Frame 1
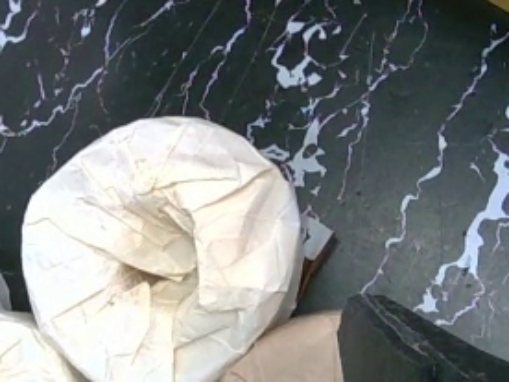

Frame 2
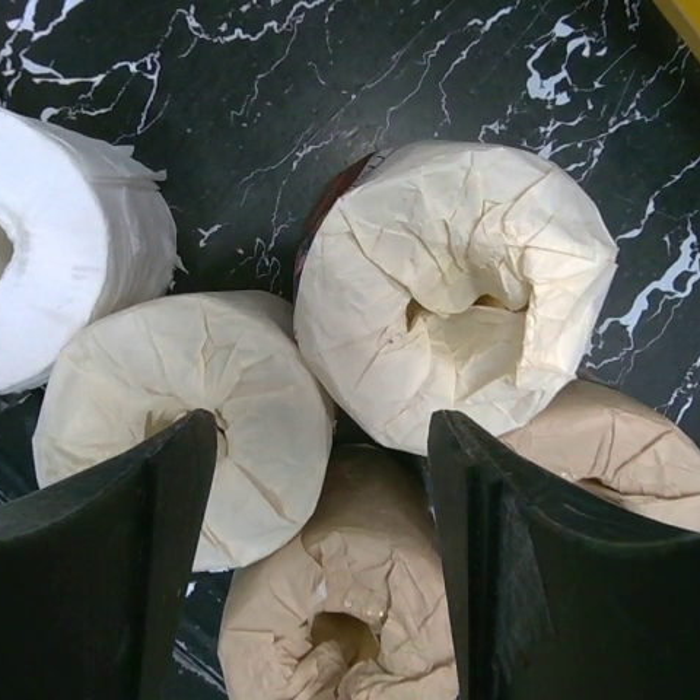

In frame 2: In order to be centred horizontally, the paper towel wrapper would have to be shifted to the left.
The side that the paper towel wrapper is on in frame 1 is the left.
